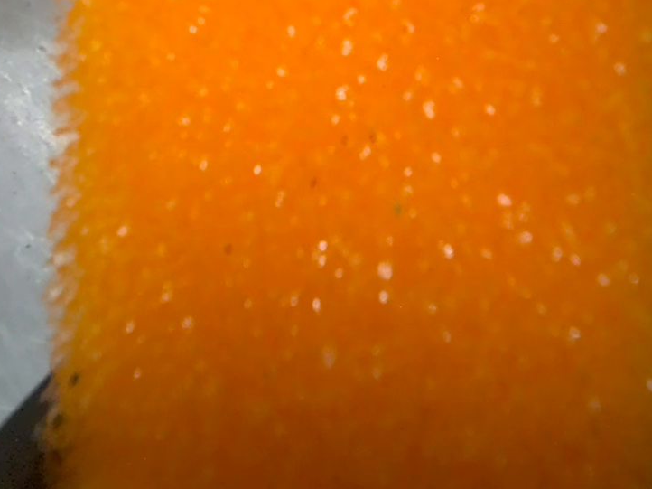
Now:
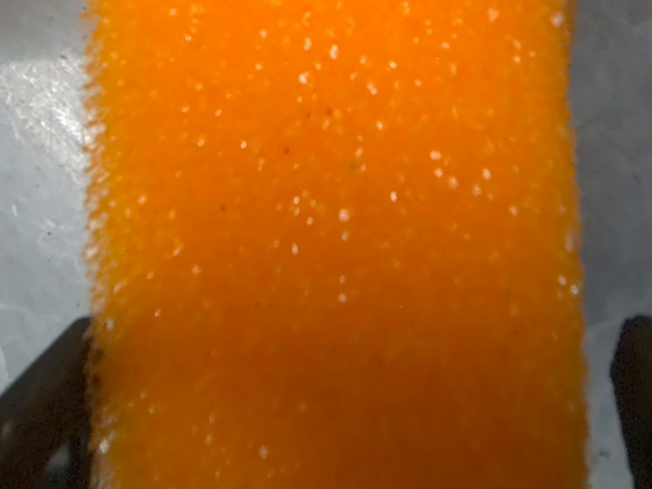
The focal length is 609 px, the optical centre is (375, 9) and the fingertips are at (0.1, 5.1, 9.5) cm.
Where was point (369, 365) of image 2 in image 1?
[405, 456]
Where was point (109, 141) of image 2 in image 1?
[84, 154]
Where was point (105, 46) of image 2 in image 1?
[84, 32]
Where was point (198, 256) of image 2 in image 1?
[192, 306]
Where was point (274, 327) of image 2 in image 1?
[285, 401]
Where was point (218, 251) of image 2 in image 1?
[219, 302]
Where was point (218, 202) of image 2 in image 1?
[221, 240]
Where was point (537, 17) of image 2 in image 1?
[651, 36]
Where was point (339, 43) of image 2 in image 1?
[390, 51]
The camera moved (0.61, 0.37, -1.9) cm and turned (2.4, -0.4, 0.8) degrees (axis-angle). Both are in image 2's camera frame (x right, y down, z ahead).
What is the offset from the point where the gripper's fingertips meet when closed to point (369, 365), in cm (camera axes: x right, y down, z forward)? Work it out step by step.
Same point in image 1: (405, 456)
Lens distortion: small
With the camera's turn undone = (405, 456) rotated by (-2.4, 0.4, -0.8) degrees = (417, 496)
Parallax in y = 496 - 365 = 131 px
Pixels from centre = 496 - 9 = 487 px
Depth = (focal length * move down - pixels from centre * move ahead) / parallax = (609 * 0.37 - 487 * (-1.9)) / 131 = (225.33 - (-925.3)) / 131 = 1150.63 / 131 = 8.8 cm
Right of the camera ≈ -0.1 cm
Down from the camera ≈ 4.8 cm
From the fingertips = (right, down, depth) - fingertips = (-0.1, 4.8, 8.8) - (0.1, 5.1, 9.5) = (-0.2, -0.3, -0.7) cm
Between the fingers? yes
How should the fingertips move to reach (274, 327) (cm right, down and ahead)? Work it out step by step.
Same point in image 1: (285, 401)
Lens distortion: small
With the camera's turn undone = (285, 401) rotated by (-2.4, 0.4, -0.8) degrees = (293, 439)
Parallax in y = 439 - 327 = 112 px
Pixels from centre = 439 - 9 = 430 px
Depth = (focal length * move down - pixels from centre * move ahead) / parallax = (609 * 0.37 - 430 * (-1.9)) / 112 = (225.33 - (-817)) / 112 = 1042.33 / 112 = 9.3 cm
Right of the camera ≈ -1.5 cm
Down from the camera ≈ 4.5 cm
From the fingertips = (right, down, depth) - fingertips = (-1.5, 4.5, 9.3) - (0.1, 5.1, 9.5) = (-1.6, -0.6, -0.2) cm
Between the fingers? yes
